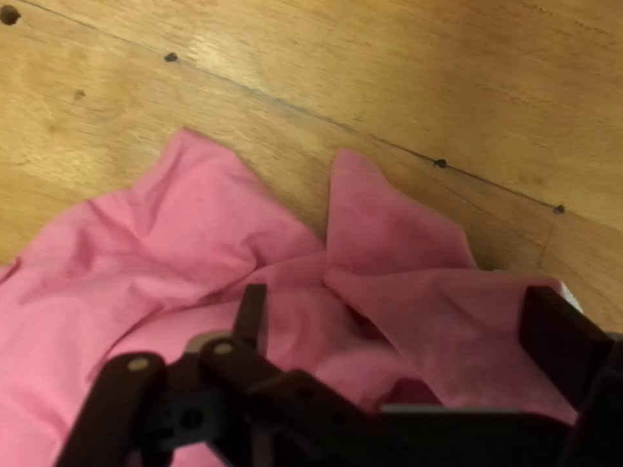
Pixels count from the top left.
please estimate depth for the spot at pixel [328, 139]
240 mm
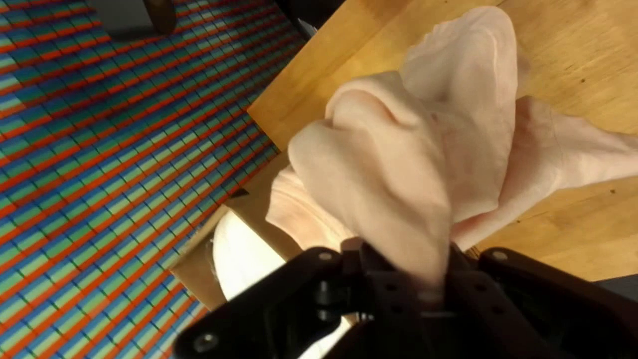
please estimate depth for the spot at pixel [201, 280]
653 mm
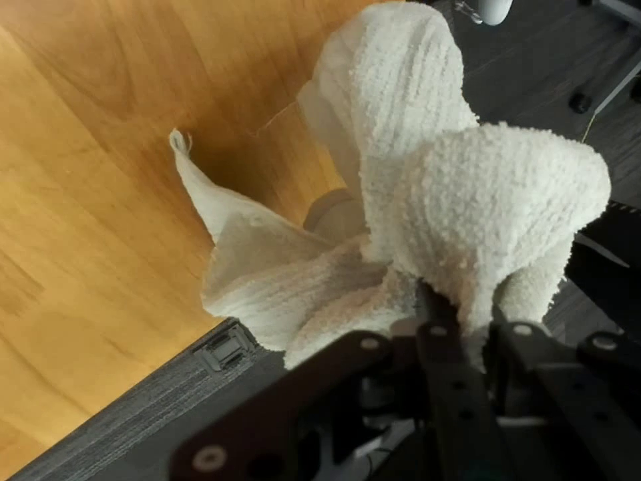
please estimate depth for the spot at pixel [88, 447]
1451 mm
